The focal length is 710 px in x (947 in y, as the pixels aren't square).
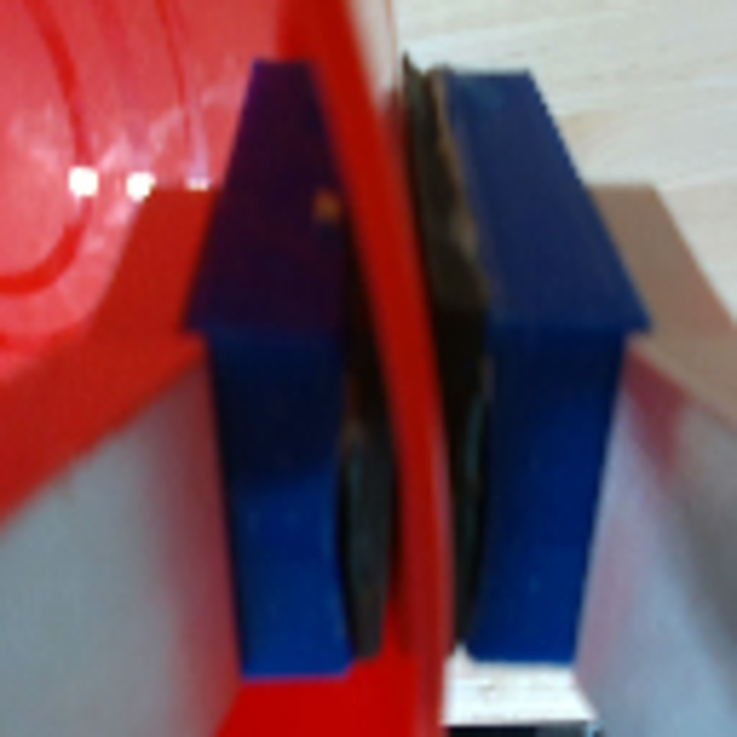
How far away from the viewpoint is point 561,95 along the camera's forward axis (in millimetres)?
336

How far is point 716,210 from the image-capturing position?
1.182 feet

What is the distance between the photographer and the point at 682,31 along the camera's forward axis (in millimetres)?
319

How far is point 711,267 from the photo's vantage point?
0.377 metres

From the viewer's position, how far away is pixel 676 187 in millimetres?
356

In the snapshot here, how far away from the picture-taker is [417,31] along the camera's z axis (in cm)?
32.5

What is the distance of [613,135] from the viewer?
0.344 meters
